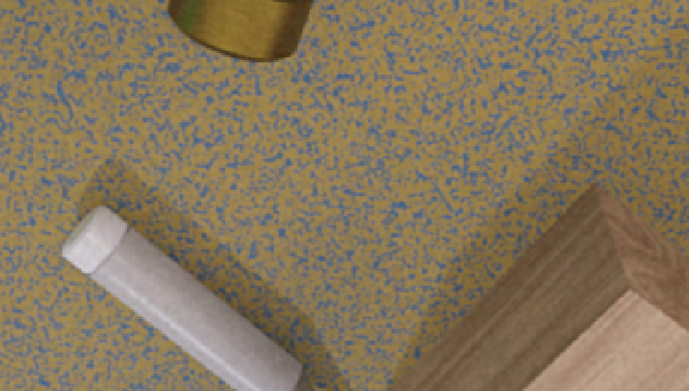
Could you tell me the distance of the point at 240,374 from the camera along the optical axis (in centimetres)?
30.6

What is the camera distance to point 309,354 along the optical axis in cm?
32.2

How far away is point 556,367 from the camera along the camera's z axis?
25.6 centimetres

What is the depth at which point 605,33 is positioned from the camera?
0.277 meters

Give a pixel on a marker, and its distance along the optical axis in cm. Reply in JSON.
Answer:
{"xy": [194, 318], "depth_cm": 30.0}
